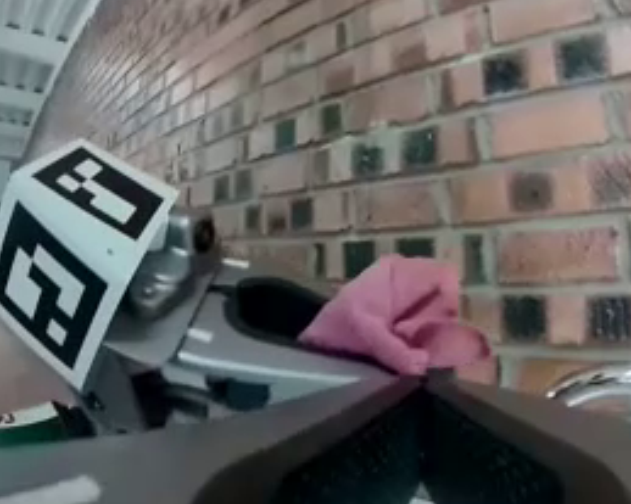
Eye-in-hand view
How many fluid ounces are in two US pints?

32 fluid ounces

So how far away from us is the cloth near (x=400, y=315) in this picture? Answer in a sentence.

Its depth is about 6.8 inches.

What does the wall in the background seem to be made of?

It seems to be made of bricks with mortar between them.

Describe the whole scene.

A dark gripper reaches in from the bottom of the view, close to a crumpled pink item resting by a grey piece of equipment. On the left is a white box-like object with black and white square markers on its faces. A wall with reddish and dark patches fills much of the background.

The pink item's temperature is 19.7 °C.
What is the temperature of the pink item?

19.7 °C

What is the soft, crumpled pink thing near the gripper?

A piece of cloth

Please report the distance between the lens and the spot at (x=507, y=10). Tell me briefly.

Looks like 11.3 inches.

